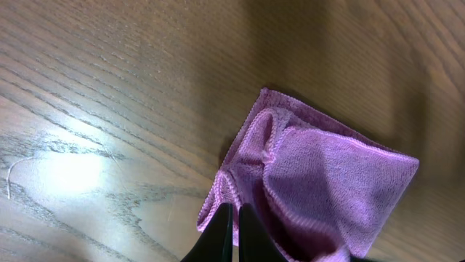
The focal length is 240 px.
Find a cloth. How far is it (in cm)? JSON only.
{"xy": [322, 180], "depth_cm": 18.3}
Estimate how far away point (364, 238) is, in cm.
19.7
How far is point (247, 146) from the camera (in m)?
0.17
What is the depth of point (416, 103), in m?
0.23
